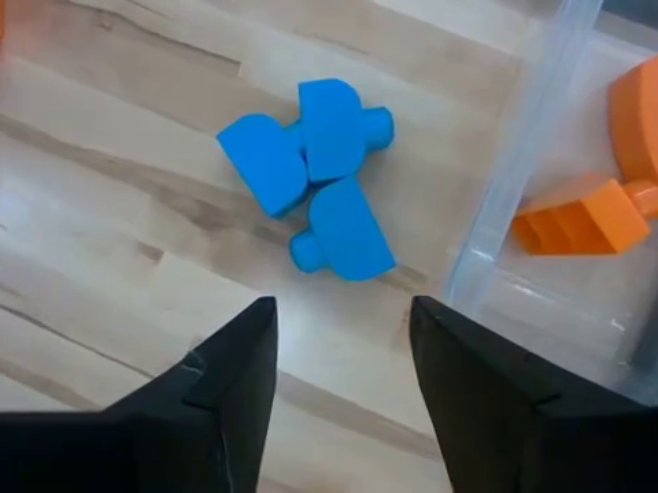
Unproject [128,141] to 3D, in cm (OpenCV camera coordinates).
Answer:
(-14.6, -7.6, 31.6)

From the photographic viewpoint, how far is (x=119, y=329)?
0.314 metres

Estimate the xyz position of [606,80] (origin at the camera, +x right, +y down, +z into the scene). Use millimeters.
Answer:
(189, -114, 308)

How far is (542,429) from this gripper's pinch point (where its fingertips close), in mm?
55

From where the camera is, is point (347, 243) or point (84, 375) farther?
point (84, 375)

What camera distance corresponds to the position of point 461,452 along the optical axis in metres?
0.082

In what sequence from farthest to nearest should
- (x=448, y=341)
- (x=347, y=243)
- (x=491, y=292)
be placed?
(x=491, y=292)
(x=347, y=243)
(x=448, y=341)

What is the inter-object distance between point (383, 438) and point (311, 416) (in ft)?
0.168

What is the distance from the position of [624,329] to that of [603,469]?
30.9 centimetres

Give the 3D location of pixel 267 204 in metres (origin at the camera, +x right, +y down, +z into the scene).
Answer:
(-0.039, -0.026, 0.282)

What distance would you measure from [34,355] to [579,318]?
0.385m

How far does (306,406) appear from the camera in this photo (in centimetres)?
31.0

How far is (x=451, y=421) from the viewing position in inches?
3.36

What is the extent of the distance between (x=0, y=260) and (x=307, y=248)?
23.1 cm

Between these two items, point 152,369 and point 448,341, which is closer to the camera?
point 448,341

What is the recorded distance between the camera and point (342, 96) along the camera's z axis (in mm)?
281

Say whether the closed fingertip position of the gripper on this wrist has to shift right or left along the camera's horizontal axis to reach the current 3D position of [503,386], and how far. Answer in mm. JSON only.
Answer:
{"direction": "right", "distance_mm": 20}

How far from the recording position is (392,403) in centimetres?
30.9

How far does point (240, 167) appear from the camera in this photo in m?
0.282

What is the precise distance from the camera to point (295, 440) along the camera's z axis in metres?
0.310

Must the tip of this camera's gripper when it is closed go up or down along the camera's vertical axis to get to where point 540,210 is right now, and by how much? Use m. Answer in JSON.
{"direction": "up", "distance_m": 0.038}

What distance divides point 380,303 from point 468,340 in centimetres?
23.1

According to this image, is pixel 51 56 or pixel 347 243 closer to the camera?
pixel 347 243

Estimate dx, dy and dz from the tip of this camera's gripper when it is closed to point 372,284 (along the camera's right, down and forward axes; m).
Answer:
(0.023, 0.008, 0.201)

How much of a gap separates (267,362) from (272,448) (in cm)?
25.3

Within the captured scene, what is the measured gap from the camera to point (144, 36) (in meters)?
0.317

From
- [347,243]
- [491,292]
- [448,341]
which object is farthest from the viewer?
[491,292]
